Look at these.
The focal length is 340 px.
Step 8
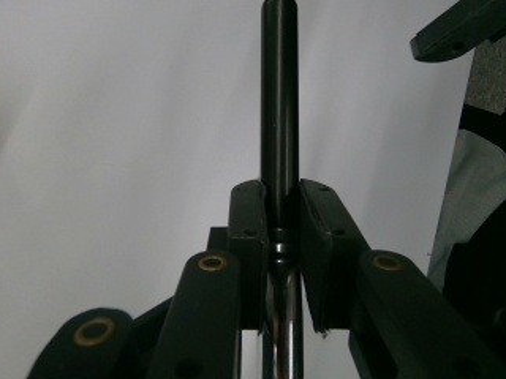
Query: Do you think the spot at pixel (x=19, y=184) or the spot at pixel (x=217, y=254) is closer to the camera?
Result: spot at pixel (x=217, y=254)
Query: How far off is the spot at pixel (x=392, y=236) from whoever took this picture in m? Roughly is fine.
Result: 0.21
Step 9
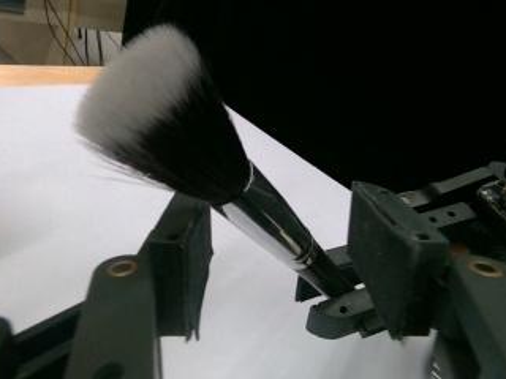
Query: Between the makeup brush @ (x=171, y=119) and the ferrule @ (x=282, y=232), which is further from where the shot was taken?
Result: ferrule
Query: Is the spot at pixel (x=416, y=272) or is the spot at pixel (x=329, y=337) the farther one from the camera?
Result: spot at pixel (x=329, y=337)
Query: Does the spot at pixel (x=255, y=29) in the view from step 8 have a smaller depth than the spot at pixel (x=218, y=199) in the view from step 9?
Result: no
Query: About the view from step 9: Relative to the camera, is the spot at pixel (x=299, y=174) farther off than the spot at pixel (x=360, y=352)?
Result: yes
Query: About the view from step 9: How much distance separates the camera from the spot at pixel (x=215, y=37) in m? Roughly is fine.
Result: 1.38
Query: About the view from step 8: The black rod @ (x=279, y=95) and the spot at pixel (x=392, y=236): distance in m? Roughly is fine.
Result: 0.15
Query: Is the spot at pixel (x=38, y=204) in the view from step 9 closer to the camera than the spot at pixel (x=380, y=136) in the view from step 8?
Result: no
